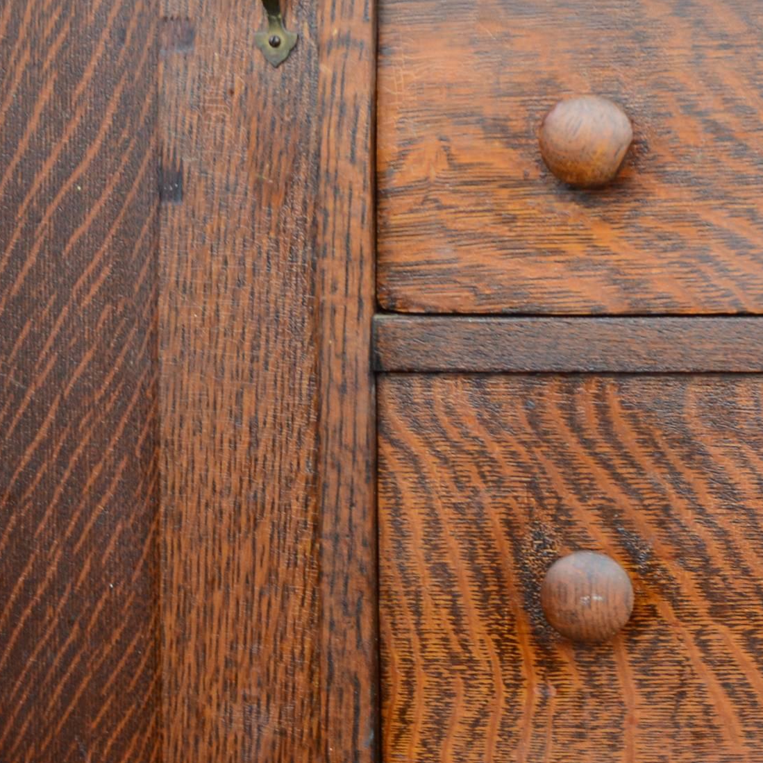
est. distance the surface at (146, 403) to the wooden drawer knob near (587, 596): 206 millimetres
the round wooden knob near (585, 140) depth from viewpoint: 698 millimetres
the surface at (306, 188) depth value: 738 millimetres
the wooden drawer knob near (587, 596) depth (from camera): 700 millimetres
lens-to-surface at (44, 291) distance: 751 millimetres
distance the surface at (306, 188) to the round wooden knob near (585, 140): 125 millimetres
